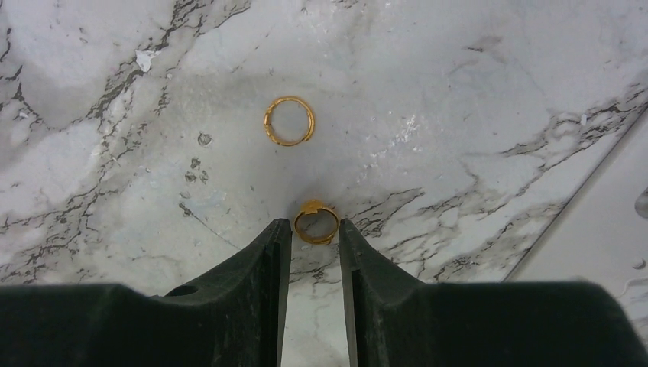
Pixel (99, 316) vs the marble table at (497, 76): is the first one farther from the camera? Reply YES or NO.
NO
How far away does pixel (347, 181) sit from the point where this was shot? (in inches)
approximately 6.0 in
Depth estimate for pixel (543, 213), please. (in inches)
approximately 6.5 in
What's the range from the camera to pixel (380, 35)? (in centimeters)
approximately 13.2 cm
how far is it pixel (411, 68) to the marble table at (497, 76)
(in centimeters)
approximately 3.8 cm
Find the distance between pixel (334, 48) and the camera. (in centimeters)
approximately 13.3 cm
